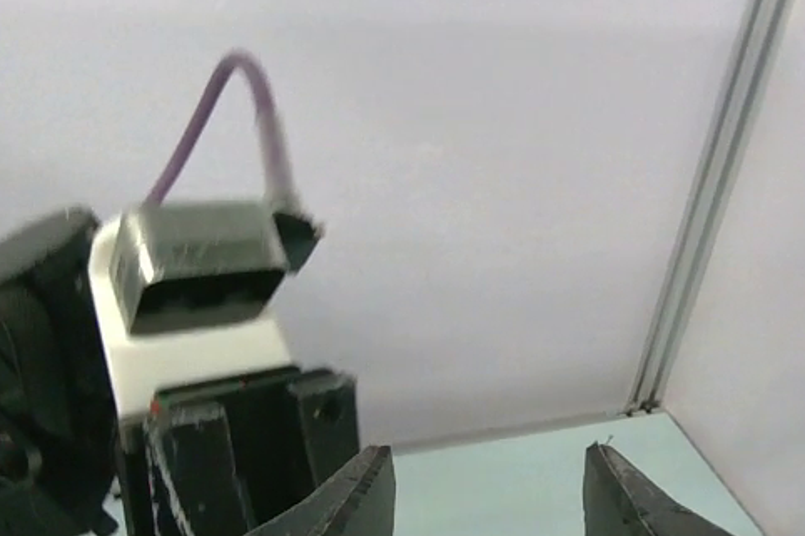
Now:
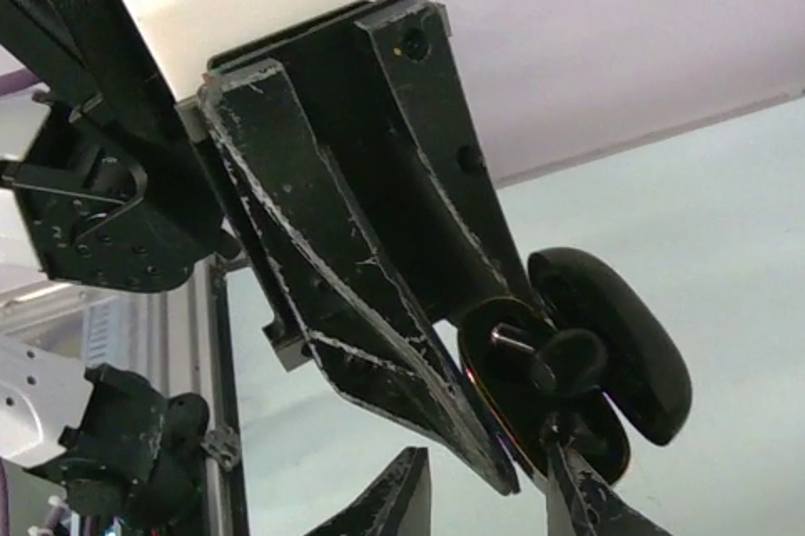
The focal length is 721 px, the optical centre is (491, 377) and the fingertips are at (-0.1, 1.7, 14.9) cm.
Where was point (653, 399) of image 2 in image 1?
out of view
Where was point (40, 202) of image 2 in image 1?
out of view
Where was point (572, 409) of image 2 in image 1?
out of view
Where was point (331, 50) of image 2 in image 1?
[263, 403]
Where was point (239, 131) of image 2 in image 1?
[175, 457]
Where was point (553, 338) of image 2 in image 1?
out of view
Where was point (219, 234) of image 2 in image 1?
[98, 515]
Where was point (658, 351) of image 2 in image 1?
out of view
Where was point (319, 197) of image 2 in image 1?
[226, 519]
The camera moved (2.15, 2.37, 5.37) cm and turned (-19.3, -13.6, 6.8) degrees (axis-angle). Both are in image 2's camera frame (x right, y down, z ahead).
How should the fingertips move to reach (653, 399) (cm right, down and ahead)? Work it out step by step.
In image 1: out of view, so can't triangulate
Estimated depth ≈ 15.0 cm
Right of the camera = (x − centre x) × depth / focal length = (653 − 491) × 15.0 / 721 = 3.4 cm
Down from the camera = (y − centre y) × depth / focal length = (399 − 377) × 15.0 / 721 = 0.5 cm
From the fingertips = (right, down, depth) − fingertips = (3.4, 0.5, 15.0) − (-0.1, 1.7, 14.9) = (3.5, -1.2, 0.1) cm
Is that point where the fingertips would close? maybe
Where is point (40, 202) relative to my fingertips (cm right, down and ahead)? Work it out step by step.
In image 1: out of view, so can't triangulate
Estimated depth ≈ 27.8 cm
Right of the camera ≈ -17.6 cm
Down from the camera ≈ -6.8 cm
From the fingertips = (right, down, depth) − fingertips = (-17.6, -6.8, 27.8) − (-0.1, 1.7, 14.9) = (-17.5, -8.5, 12.9) cm
Is that point where the fingertips would close? no
